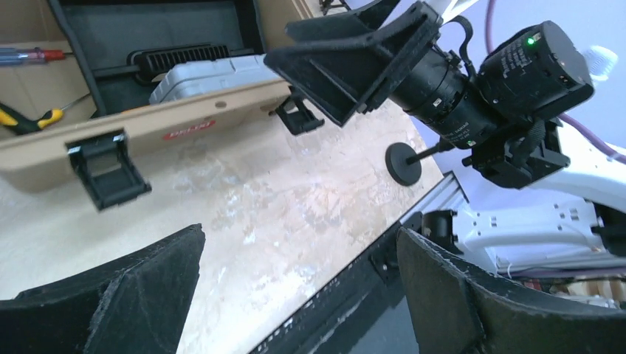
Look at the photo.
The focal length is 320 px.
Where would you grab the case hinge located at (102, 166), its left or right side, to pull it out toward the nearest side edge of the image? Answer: left
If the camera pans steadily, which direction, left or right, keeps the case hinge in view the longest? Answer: left
